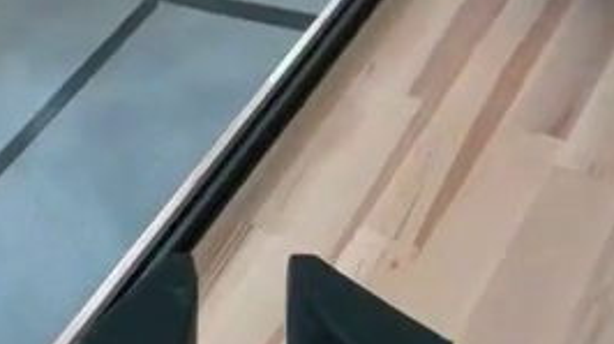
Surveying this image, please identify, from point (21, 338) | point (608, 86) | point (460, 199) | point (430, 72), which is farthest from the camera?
point (21, 338)

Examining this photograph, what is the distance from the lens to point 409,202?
1.676 feet

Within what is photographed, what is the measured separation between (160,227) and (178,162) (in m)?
1.349

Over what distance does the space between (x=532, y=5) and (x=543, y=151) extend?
149 mm

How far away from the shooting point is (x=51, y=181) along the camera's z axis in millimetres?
1915

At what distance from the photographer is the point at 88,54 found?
226.0 centimetres

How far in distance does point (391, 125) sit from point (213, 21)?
173.8 cm

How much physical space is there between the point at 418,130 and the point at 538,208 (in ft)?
0.339

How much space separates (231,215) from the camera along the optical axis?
53.5 centimetres

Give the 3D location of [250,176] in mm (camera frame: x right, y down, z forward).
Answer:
(-43, 3, 557)

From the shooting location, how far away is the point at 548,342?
0.431 metres

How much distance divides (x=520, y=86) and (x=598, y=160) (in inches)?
3.21

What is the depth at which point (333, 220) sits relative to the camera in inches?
20.24

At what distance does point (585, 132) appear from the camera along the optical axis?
0.518 metres

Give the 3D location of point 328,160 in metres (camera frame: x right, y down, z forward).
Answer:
(0.014, -0.008, 0.550)

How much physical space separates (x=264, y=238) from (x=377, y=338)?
438 millimetres

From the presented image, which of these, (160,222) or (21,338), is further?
(21,338)

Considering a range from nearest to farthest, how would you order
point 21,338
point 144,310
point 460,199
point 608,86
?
point 144,310
point 460,199
point 608,86
point 21,338

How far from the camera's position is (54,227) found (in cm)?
180.2

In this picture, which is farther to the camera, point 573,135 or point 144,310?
point 573,135

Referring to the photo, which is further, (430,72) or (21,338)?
(21,338)

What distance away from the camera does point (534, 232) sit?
0.478 metres

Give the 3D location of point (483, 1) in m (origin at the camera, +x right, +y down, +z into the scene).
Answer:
(0.137, -0.136, 0.624)
